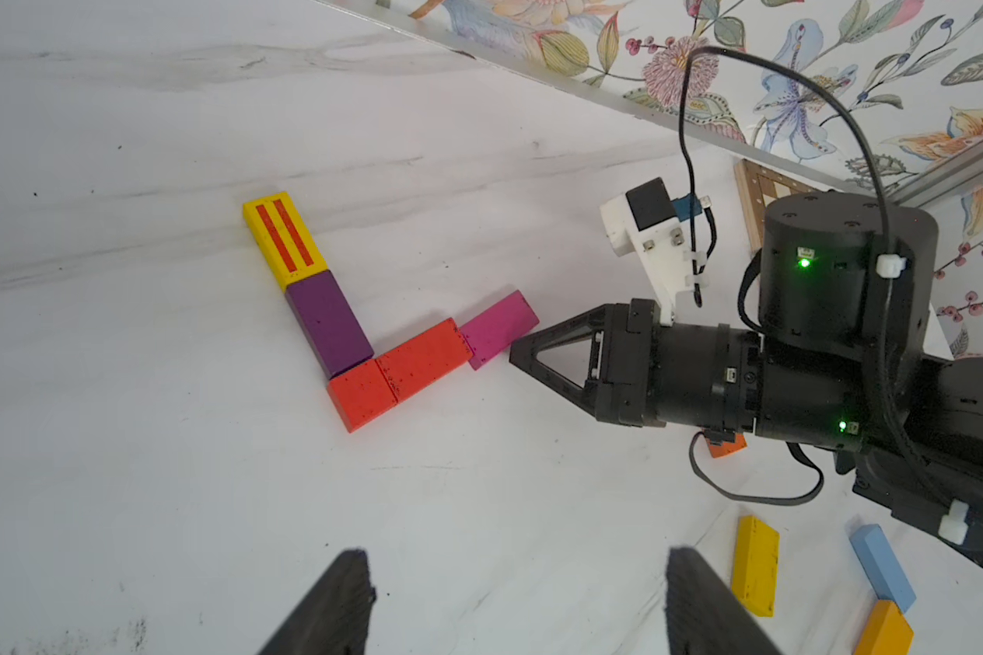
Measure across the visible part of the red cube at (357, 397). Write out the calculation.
Physical size ~ 3.2 cm
Edge pixels: (336, 409), (386, 382)
Size in the image = sqrt((386 - 336)**2 + (409 - 382)**2) = 57 px
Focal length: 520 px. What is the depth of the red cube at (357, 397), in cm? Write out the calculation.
Depth = focal length * physical size / size in the image = 520 * 3.2 / 57 = 29.2 cm
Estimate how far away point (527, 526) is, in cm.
33.9
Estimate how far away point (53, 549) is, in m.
0.24
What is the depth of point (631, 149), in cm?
54.5
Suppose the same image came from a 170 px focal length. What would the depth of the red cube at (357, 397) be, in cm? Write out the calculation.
Depth = focal length * physical size / size in the image = 170 * 3.2 / 57 = 9.5 cm
